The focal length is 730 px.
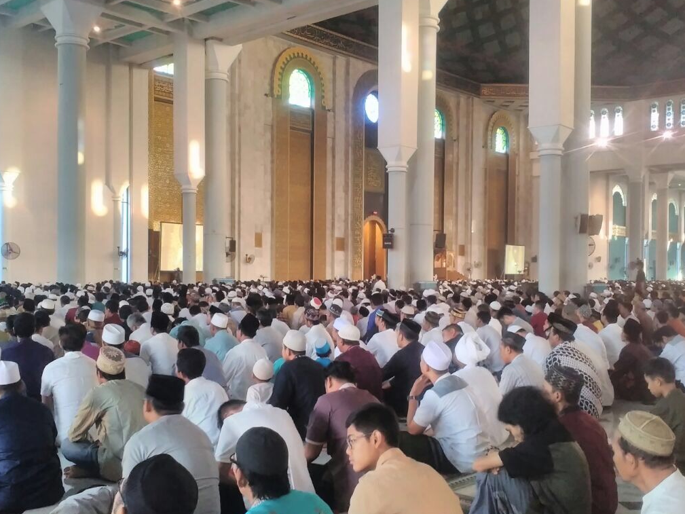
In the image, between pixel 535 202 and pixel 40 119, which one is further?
pixel 535 202

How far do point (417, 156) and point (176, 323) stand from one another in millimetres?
7124

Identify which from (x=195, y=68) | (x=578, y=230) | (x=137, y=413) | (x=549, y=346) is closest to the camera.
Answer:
(x=137, y=413)

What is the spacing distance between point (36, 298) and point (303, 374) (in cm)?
553

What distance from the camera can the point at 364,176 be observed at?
1996 cm

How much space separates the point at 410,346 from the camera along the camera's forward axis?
5110mm

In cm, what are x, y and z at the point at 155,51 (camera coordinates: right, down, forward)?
(-397, -435, 1568)

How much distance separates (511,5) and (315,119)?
21.0 ft

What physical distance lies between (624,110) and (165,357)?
20.9 metres

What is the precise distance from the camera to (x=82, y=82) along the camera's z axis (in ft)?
42.1

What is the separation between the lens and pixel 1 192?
14469 millimetres

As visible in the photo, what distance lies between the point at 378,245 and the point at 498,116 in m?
7.14

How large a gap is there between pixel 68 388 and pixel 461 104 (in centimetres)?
2025

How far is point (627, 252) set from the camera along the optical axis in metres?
25.7

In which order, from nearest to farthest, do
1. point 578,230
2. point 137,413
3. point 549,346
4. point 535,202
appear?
1. point 137,413
2. point 549,346
3. point 578,230
4. point 535,202

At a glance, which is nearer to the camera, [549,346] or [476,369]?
[476,369]

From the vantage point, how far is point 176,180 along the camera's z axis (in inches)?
671

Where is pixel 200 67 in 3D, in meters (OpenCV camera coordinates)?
(-2.91, -3.88, 15.13)

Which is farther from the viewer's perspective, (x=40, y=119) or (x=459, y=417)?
(x=40, y=119)

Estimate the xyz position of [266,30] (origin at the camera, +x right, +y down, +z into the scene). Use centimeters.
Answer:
(-152, -452, 1479)

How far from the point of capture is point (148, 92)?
16748mm

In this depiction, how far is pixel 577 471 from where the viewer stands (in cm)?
291

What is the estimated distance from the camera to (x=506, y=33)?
824 inches
